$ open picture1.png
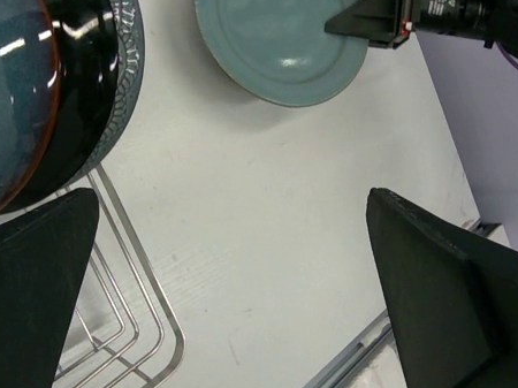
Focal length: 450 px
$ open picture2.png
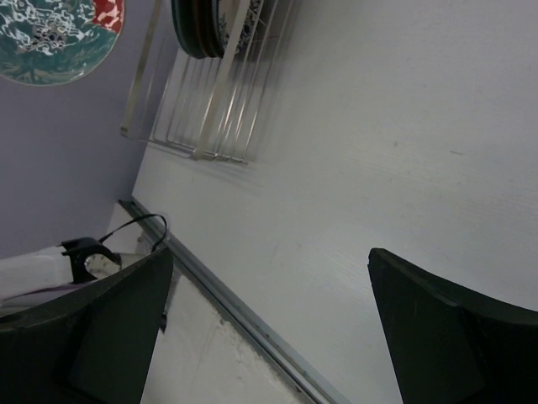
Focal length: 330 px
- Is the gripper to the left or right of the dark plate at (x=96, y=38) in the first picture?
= right
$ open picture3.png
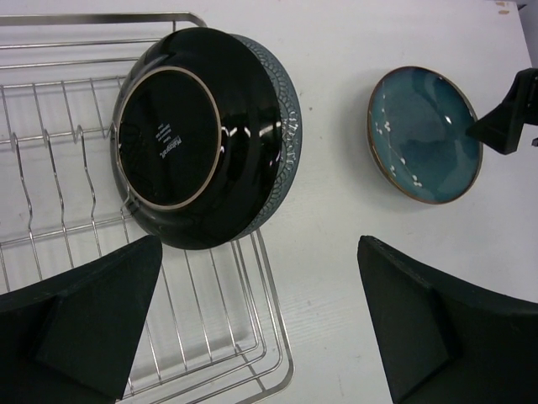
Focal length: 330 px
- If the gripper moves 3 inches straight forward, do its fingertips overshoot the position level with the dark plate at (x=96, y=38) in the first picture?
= No
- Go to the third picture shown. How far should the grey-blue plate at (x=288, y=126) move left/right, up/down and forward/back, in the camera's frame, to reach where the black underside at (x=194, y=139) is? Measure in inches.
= 3.1 to the left, 0.3 down and 0.4 forward
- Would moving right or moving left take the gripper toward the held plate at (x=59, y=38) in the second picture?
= left
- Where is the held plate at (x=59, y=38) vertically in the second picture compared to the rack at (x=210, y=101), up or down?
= up
